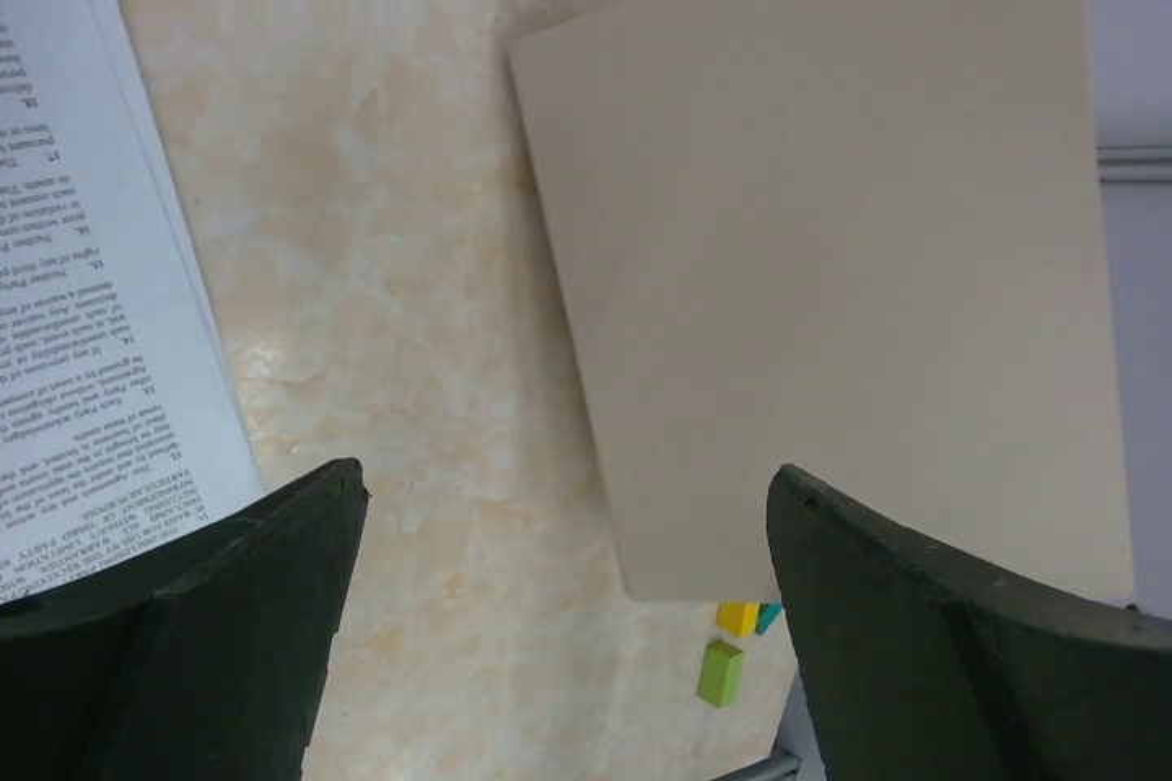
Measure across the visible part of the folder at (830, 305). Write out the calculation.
Physical size ≈ 23.2 cm
Endpoints: (571, 327), (1108, 282)
Size in the image = √((1108 − 571)² + (327 − 282)²) = 539 px
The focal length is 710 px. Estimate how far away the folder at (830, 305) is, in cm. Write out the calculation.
Distance = focal length × physical size / size in the image = 710 × 23.2 / 539 = 30.6 cm
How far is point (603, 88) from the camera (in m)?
0.332
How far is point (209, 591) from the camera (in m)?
0.085
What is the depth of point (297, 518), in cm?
11.3
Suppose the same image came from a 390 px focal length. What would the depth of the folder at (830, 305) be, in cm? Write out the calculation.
Distance = focal length × physical size / size in the image = 390 × 23.2 / 539 = 16.8 cm
